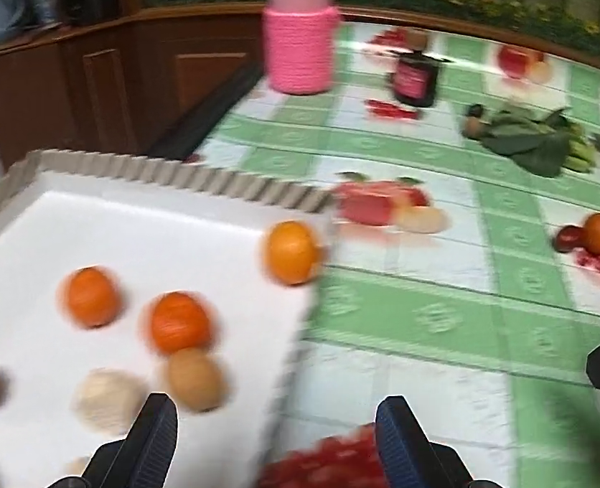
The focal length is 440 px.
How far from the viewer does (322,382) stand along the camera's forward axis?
0.659 feet

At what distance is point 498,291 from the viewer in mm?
256

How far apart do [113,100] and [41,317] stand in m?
1.33

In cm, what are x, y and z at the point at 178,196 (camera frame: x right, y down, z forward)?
(-7.7, -3.1, 27.6)

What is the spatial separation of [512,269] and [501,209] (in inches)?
2.88

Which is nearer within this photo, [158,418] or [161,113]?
[158,418]

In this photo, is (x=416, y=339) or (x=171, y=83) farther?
(x=171, y=83)

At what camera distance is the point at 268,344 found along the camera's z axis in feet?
0.68

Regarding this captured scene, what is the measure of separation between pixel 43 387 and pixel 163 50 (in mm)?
1330

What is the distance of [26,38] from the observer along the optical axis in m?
1.11

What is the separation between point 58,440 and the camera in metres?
0.15

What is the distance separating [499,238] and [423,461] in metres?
0.25

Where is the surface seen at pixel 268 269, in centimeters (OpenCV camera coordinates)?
(-1.7, 1.3, 23.5)

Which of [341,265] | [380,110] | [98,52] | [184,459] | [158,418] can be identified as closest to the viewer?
[158,418]

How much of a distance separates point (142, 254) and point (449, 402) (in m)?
0.19

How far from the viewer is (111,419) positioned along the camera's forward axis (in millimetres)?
156

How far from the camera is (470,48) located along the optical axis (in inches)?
22.23

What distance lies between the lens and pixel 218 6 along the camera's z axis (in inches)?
45.91

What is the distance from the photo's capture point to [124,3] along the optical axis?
1174 mm

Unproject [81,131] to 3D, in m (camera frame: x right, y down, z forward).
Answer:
(-0.717, -0.395, 1.321)

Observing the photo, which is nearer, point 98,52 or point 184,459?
point 184,459

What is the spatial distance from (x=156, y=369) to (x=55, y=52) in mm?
1318

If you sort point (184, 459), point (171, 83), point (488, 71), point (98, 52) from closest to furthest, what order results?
point (184, 459), point (488, 71), point (98, 52), point (171, 83)
